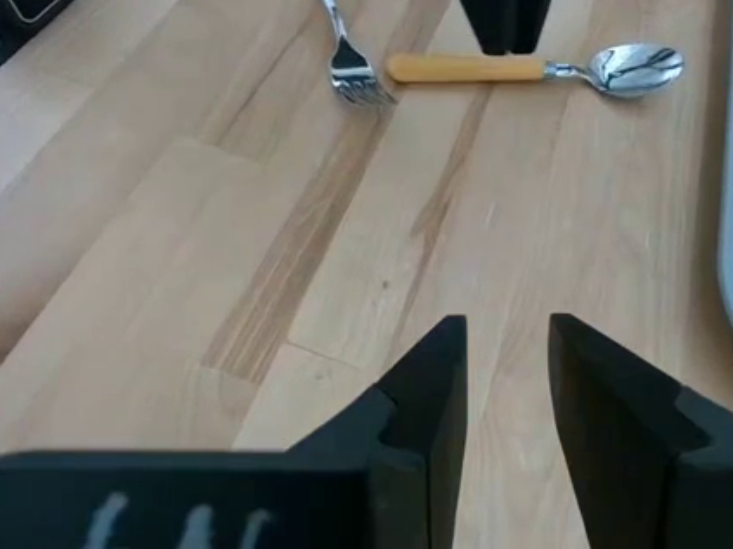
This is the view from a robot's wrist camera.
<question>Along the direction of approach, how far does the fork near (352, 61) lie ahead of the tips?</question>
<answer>About 9.2 in along the axis.</answer>
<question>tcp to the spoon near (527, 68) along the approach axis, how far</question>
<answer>I'd say 10.1 in.</answer>
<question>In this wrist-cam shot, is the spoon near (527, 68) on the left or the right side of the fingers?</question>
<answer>Should be right.</answer>
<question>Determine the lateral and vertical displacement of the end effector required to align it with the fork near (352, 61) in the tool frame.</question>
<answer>Move 2.6 in left and 1.6 in up.</answer>
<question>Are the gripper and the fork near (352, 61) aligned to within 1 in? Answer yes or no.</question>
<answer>No.</answer>
